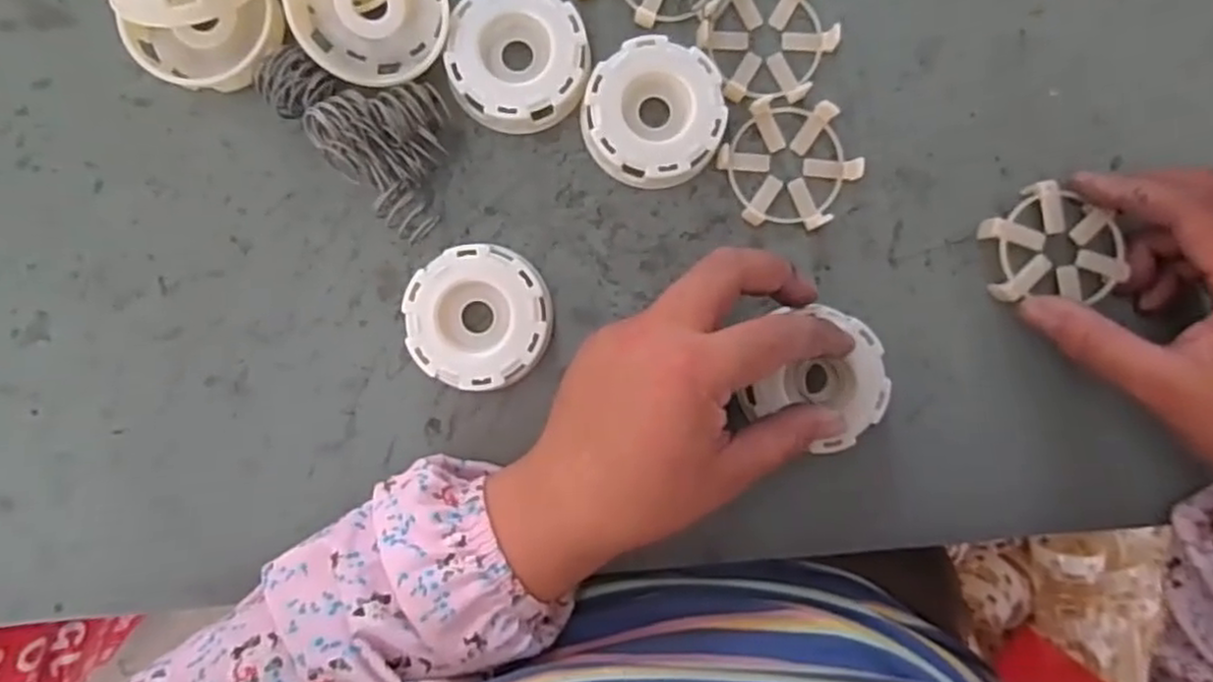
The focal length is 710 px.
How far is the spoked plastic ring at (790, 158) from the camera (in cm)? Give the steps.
Edge pixels: (715, 165), (864, 165)
Physical size ≈ 7.0 cm
Size in the image = 864 − 715 = 149 px
Depth = focal length × physical size / size in the image = 710 × 7.0 / 149 = 33.4 cm
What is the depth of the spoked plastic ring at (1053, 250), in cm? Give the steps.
Edge pixels: (976, 238), (1124, 238)
Physical size ≈ 6.9 cm
Size in the image = 1124 − 976 = 148 px
Depth = focal length × physical size / size in the image = 710 × 6.9 / 148 = 33.1 cm
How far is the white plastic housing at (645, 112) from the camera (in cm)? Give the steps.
Edge pixels: (653, 34), (653, 190)
Physical size ≈ 7.2 cm
Size in the image = 190 − 34 = 156 px
Depth = focal length × physical size / size in the image = 710 × 7.2 / 156 = 32.8 cm
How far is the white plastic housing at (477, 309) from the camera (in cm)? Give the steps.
Edge pixels: (401, 313), (553, 313)
Physical size ≈ 7.0 cm
Size in the image = 553 − 401 = 152 px
Depth = focal length × physical size / size in the image = 710 × 7.0 / 152 = 32.7 cm
